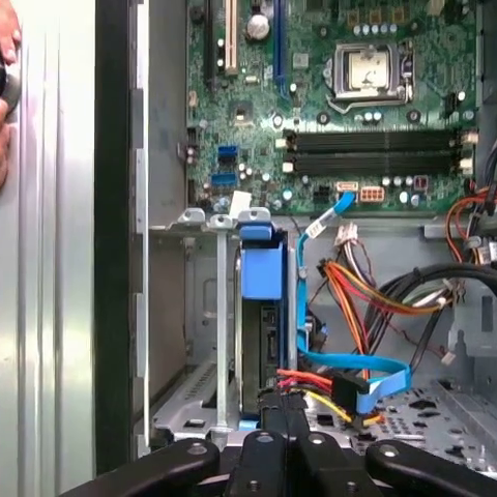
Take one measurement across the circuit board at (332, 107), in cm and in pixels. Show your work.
Real size ≈ 25.0 cm
Edges: (187, 107), (475, 107)
Size in the image = 475 - 187 = 288 px
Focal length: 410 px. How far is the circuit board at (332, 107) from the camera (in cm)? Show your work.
Distance = focal length * real size / size in the image = 410 * 25.0 / 288 = 35.6 cm
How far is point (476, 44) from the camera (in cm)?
34.7
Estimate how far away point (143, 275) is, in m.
0.223
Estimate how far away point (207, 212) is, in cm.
37.2
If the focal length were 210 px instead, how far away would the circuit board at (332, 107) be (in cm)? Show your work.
Distance = focal length * real size / size in the image = 210 * 25.0 / 288 = 18.2 cm
